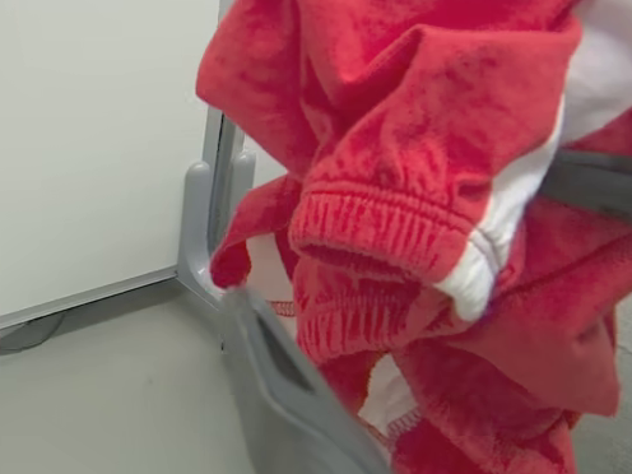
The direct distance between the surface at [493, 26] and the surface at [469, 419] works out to 10.9 cm.
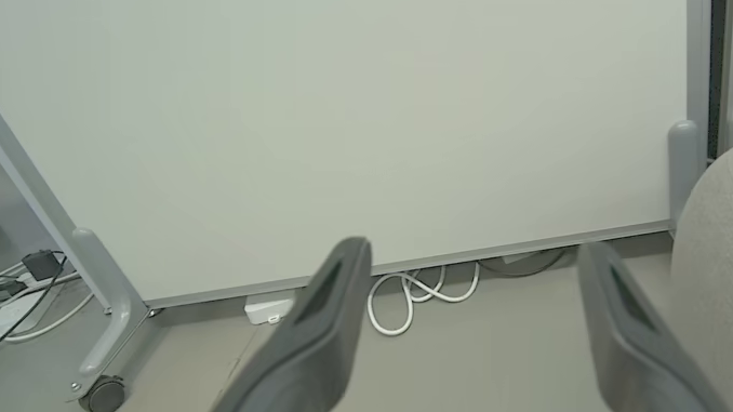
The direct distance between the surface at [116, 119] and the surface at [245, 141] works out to 18.5 cm.
